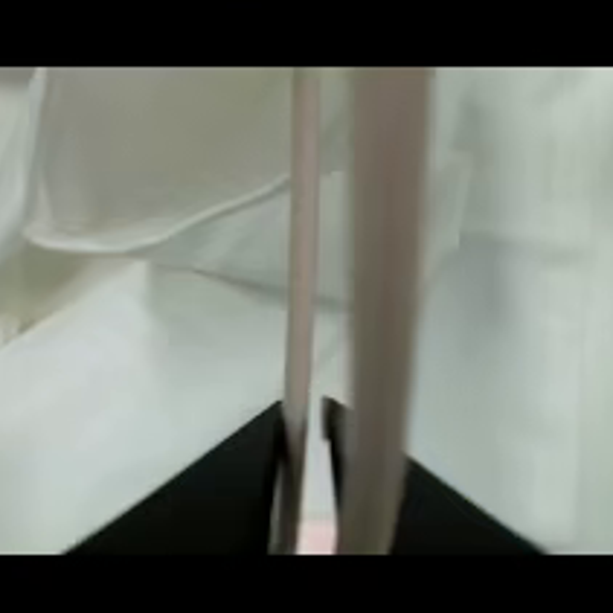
<question>I want to know how far the spot at pixel (509, 460) is from the camera.</question>
<answer>31.9 centimetres</answer>
<question>How far apart, point to point, are the spot at pixel (106, 117) and the spot at pixel (193, 445)?</question>
<answer>13.6 centimetres</answer>
<question>How far into the scene is the spot at pixel (559, 94), counting from the camera?</question>
<answer>34.4 centimetres</answer>
